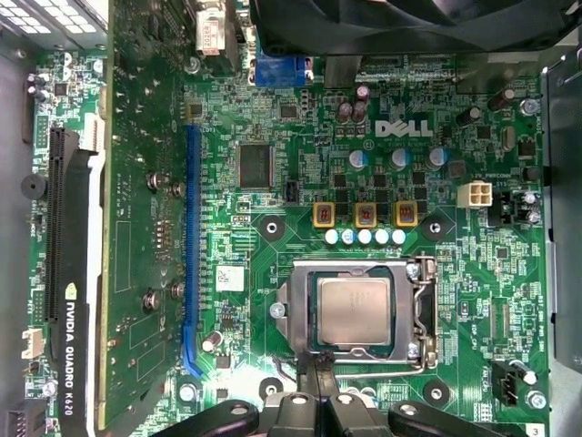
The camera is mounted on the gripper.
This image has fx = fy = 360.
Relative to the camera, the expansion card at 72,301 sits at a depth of 10 centimetres.
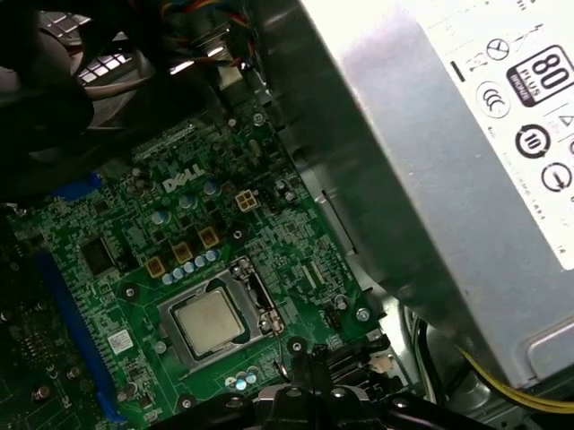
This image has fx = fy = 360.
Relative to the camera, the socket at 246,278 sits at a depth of 21 centimetres.
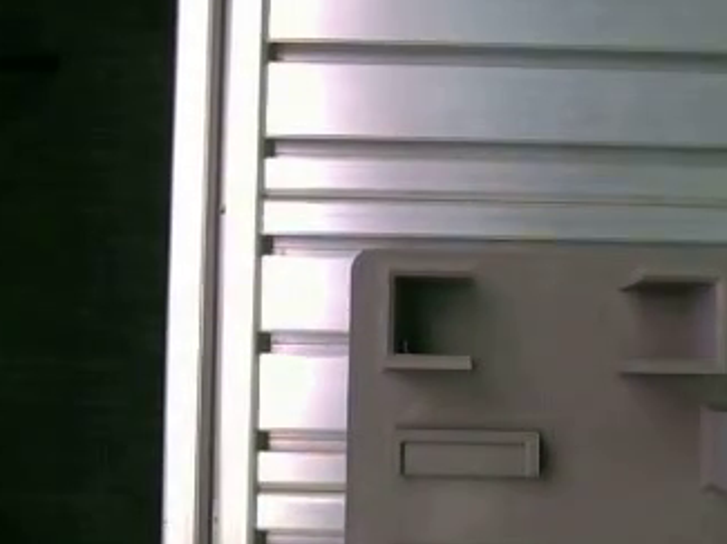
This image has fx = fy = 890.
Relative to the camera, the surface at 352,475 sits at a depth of 35 centimetres.
